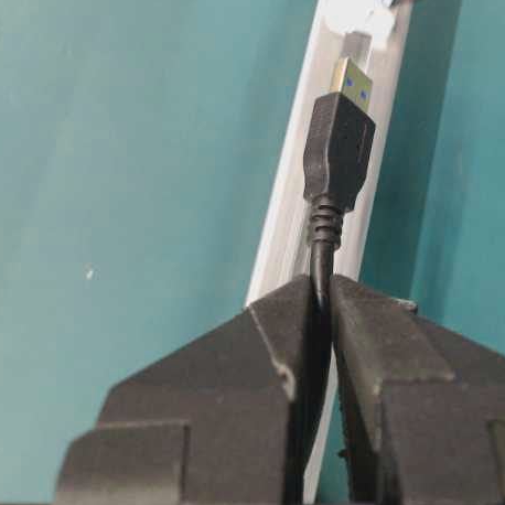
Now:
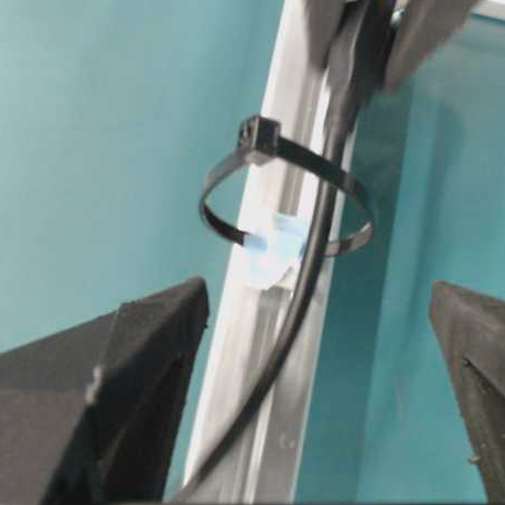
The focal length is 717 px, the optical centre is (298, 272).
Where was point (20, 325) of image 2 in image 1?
[115, 75]
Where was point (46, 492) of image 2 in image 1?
on the gripper
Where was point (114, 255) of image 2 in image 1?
[198, 22]
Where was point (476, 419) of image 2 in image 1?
on the gripper
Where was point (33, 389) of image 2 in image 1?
on the gripper
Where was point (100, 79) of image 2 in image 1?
out of view
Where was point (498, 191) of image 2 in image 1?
out of view
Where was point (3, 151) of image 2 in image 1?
out of view
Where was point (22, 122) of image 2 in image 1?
out of view
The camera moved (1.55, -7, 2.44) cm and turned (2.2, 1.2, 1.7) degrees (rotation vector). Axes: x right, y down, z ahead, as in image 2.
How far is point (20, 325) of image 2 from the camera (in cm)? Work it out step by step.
Same point in image 1: (115, 75)
Lens distortion: small
Corrected for the turn = (115, 75) rotated by (-2.2, -1.2, -1.7) degrees = (95, 109)
Disparity in y = 109 − 325 = -216 px
Pixels from centre = 109 − 272 = -163 px
Depth = (focal length × move down − pixels from centre × move ahead) / disparity = (717 × (-7) − (-163) × 2.44) / (-216) = (-5019 − (-397.72)) / (-216) = -4621.28 / (-216) = 21.4 cm
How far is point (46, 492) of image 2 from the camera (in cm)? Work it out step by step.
Same point in image 1: it moves with the camera, so can't triangulate
Estimated depth ≈ 6.5 cm
